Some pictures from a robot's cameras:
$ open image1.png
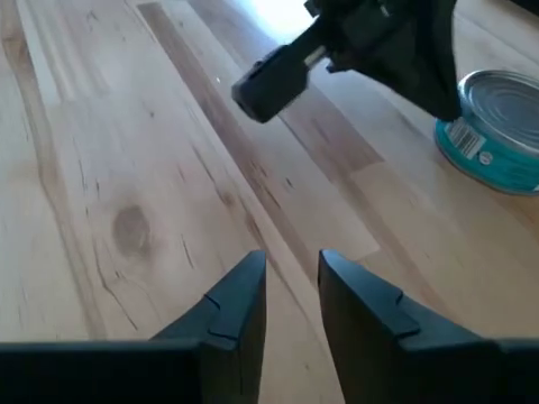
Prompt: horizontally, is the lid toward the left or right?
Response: right

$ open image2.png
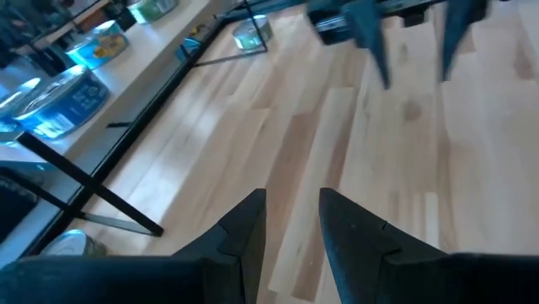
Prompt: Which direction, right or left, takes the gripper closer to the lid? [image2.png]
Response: left

